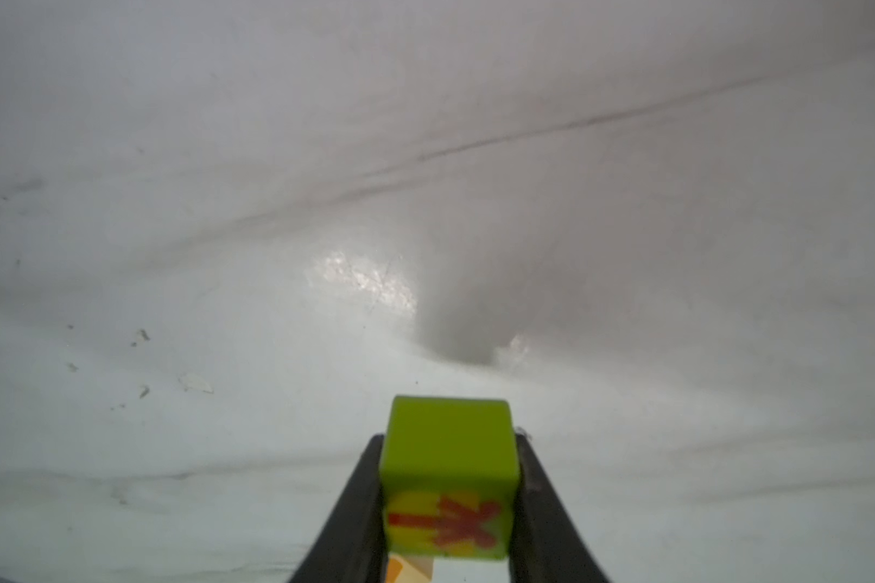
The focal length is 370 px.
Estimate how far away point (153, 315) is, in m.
0.127
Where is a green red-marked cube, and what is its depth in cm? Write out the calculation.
Position in the image: (448, 471)
Edge pixels: (380, 474), (519, 480)
Apparent span = √((519 − 380)² + (480 − 474)²) = 139 px
True span ≈ 2.9 cm
Depth = focal length × true span ÷ apparent span = 370 × 2.9 ÷ 139 = 7.7 cm
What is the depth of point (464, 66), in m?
0.090
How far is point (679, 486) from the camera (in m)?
0.128
